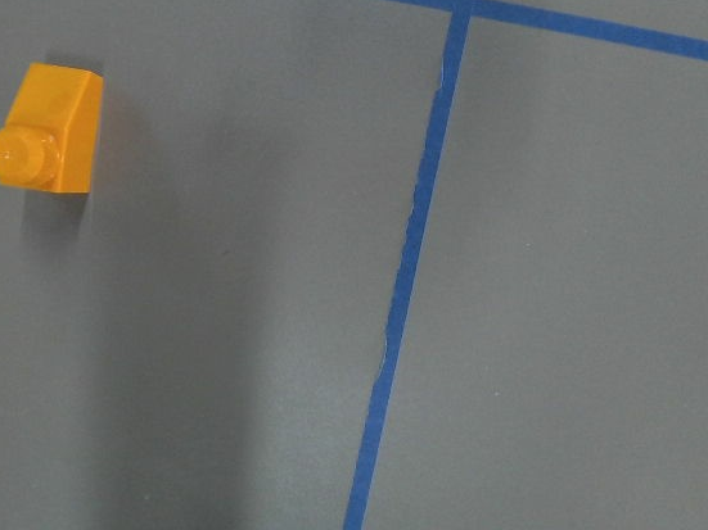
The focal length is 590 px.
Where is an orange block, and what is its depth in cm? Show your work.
Position in the image: (44, 148)
Endpoints: (5, 122), (96, 134)
Apparent size = sqrt((96 - 5)**2 + (134 - 122)**2) = 92 px
Physical size ~ 4.4 cm
Depth = focal length * physical size / apparent size = 590 * 4.4 / 92 = 28.2 cm
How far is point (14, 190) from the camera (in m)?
0.323
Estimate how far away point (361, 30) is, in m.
0.313
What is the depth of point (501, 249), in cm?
31.8
